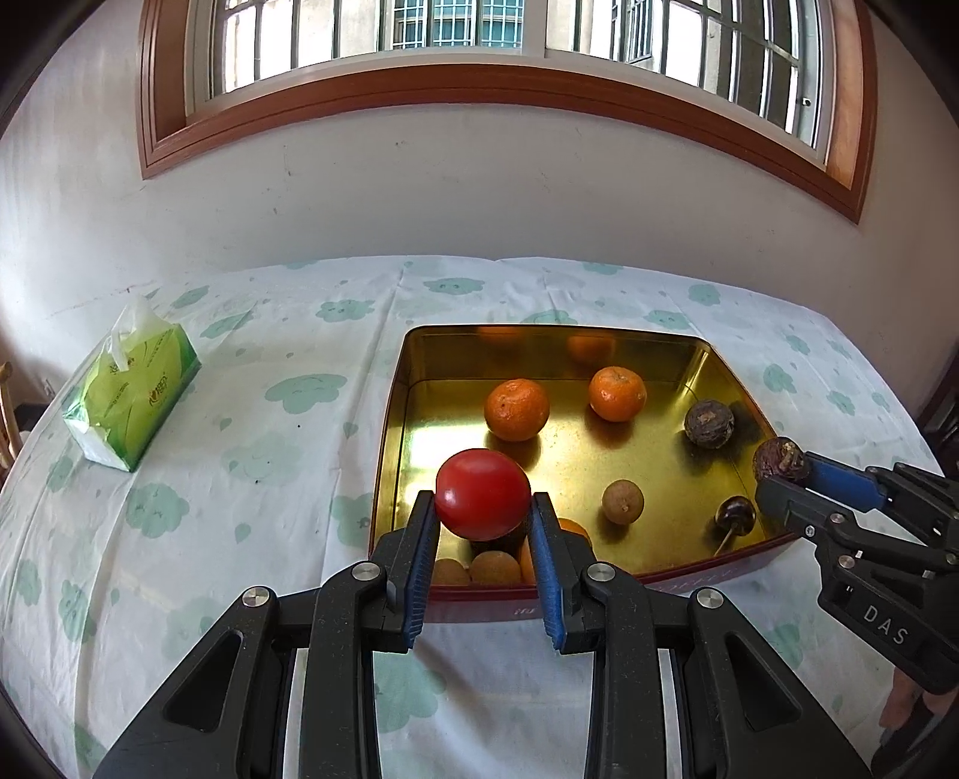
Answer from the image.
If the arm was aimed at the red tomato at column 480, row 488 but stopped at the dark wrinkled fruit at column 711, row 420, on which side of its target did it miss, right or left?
Right
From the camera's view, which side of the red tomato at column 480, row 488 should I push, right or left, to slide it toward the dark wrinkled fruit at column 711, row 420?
Left
